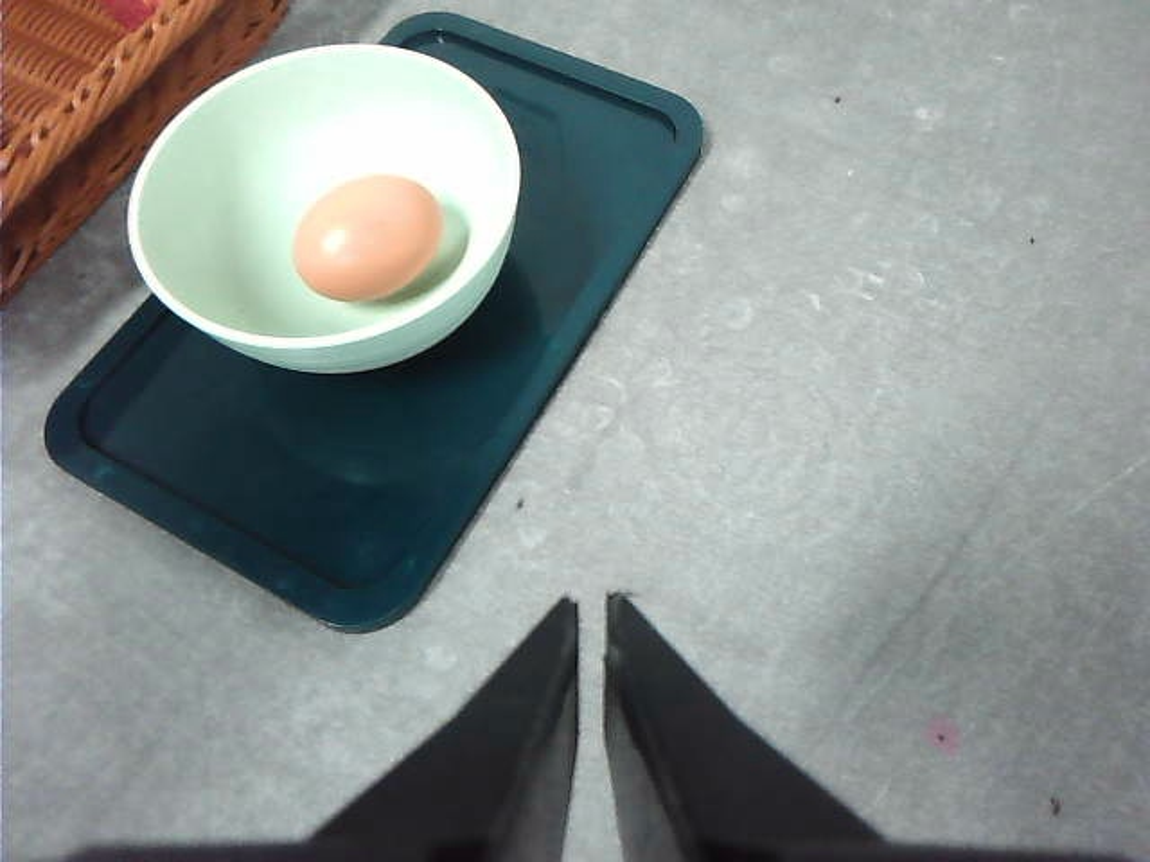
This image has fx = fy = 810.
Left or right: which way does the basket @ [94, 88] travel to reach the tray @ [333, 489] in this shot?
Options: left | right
right
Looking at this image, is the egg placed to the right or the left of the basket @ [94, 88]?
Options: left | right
right
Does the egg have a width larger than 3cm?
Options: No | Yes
Yes
